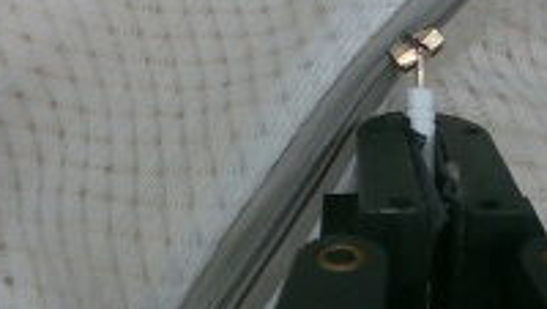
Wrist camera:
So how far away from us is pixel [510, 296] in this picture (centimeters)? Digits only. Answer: 7.3
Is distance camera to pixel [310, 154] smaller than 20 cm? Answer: yep
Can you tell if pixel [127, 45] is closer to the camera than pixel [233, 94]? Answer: nope
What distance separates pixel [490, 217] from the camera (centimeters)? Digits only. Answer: 7.3
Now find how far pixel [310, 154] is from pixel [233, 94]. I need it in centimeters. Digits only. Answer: 2.4
